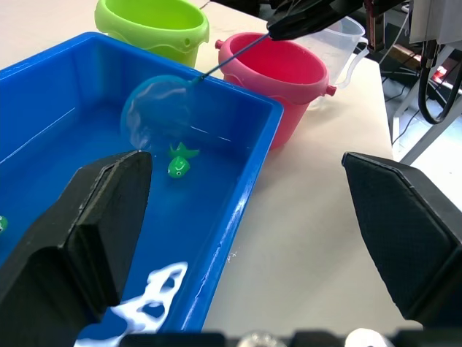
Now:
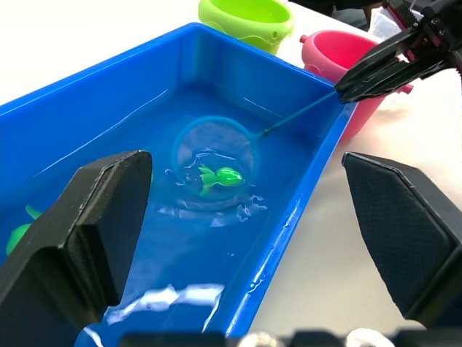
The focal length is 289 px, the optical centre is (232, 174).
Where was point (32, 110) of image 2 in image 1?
out of view
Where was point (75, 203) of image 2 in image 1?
on the gripper
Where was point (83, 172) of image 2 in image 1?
on the gripper
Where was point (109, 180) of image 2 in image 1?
on the gripper
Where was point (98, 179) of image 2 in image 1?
on the gripper
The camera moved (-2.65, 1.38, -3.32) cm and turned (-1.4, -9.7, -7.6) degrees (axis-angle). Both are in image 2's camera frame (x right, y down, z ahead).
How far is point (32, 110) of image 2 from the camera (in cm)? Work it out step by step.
Match in image 1: out of view, so can't triangulate
Estimated depth ≈ 18.4 cm
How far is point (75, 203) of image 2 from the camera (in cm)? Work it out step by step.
Match in image 1: it moves with the camera, so can't triangulate
Estimated depth ≈ 6.1 cm
